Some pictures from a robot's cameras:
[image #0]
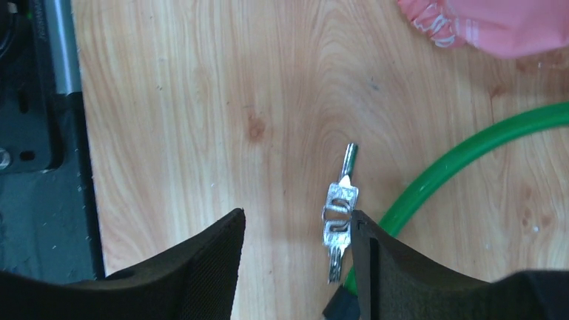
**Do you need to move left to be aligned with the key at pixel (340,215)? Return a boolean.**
false

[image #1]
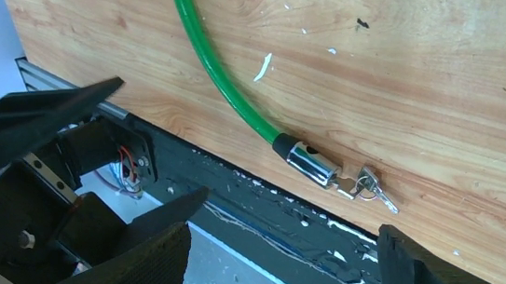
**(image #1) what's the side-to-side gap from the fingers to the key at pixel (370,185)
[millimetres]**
right 58 millimeters

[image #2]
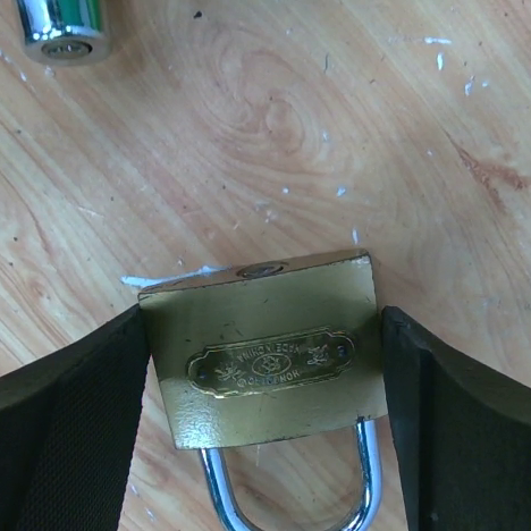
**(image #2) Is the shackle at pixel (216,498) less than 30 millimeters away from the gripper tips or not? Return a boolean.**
false

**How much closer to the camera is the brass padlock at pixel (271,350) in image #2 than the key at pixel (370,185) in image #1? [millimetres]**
158 millimeters

